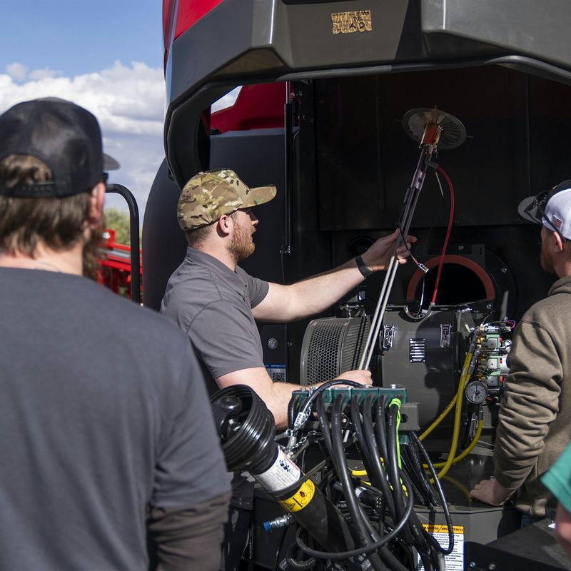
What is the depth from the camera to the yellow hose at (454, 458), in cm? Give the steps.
Opposite edges: (482, 427), (437, 474)
Actual size parallel to the image plane ≈ 25.1 cm
Size in pixels = sqrt((482 - 437)^2 + (474 - 427)^2) = 65 px
Focal length ≈ 820 px
Depth = focal length * actual size / size in pixels = 820 * 25.1 / 65 = 316.6 cm
